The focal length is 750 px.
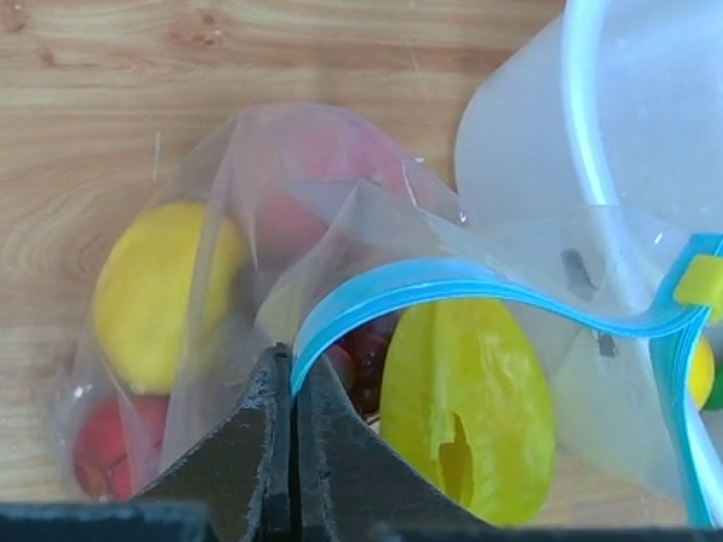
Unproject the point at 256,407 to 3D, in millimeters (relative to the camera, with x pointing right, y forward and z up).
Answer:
(-16, 111, -20)

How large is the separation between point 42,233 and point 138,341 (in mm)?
82

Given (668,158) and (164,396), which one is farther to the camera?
(668,158)

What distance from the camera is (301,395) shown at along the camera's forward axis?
0.395ft

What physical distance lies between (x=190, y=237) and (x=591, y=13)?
168 mm

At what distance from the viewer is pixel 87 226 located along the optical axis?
0.335m

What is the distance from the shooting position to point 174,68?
1.158 ft

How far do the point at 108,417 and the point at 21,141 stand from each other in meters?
0.131

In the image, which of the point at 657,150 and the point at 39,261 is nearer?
the point at 39,261

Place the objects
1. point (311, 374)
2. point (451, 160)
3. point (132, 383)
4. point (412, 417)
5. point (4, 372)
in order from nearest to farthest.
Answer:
point (311, 374), point (412, 417), point (132, 383), point (4, 372), point (451, 160)

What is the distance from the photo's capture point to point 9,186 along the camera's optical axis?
325 mm

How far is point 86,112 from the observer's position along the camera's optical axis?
1.109 feet

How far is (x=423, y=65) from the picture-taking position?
1.302 ft

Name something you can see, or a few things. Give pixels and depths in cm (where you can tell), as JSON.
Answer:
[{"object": "bag", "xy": [245, 204]}, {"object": "yellow slider", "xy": [706, 280]}, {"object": "lemon", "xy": [152, 290], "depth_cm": 29.0}, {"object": "teal-blue zipper", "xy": [430, 273]}, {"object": "red strawberry", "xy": [110, 447], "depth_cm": 30.4}]

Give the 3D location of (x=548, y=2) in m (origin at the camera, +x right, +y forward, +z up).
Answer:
(0.102, 0.425, 0.149)

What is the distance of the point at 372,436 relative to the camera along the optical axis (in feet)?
0.338

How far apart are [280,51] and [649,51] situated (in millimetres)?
215

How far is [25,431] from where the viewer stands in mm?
320
